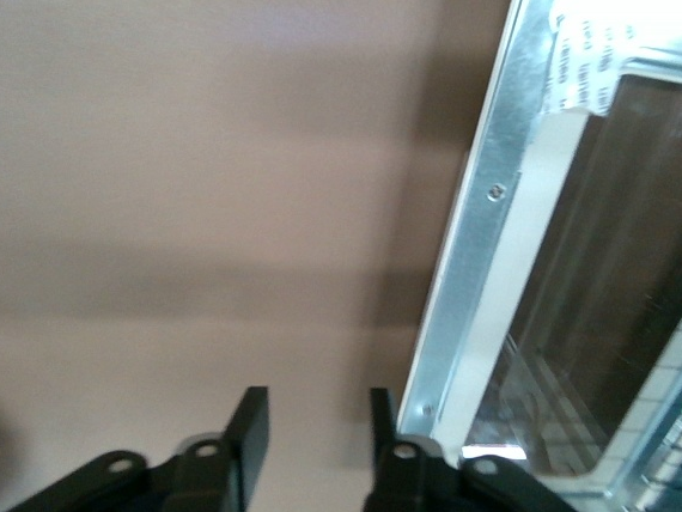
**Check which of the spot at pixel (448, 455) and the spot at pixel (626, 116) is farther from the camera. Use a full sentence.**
Between the spot at pixel (626, 116) and the spot at pixel (448, 455), the one that lies farther from the camera is the spot at pixel (448, 455).

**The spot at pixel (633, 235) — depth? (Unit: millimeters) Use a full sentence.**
The image puts the spot at pixel (633, 235) at a depth of 243 mm.

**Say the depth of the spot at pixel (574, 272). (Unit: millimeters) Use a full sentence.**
The range from the camera to the spot at pixel (574, 272) is 252 mm.

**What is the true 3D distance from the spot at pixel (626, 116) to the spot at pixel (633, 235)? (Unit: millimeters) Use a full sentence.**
From the spot at pixel (626, 116) to the spot at pixel (633, 235) it is 67 mm.

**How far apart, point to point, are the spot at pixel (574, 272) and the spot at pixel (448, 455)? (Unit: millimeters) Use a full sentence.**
The real-world distance between the spot at pixel (574, 272) and the spot at pixel (448, 455) is approximately 127 mm.

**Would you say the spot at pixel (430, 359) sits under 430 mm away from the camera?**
Yes

